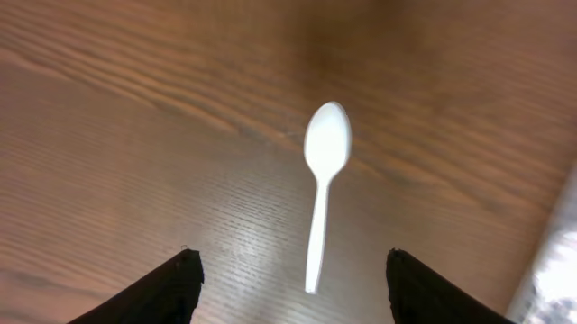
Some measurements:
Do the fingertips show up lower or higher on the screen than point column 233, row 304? higher
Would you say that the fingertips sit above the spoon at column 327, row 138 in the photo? no
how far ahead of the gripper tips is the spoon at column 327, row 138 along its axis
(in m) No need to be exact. around 0.16 meters
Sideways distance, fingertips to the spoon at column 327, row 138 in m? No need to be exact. 0.03 meters to the right
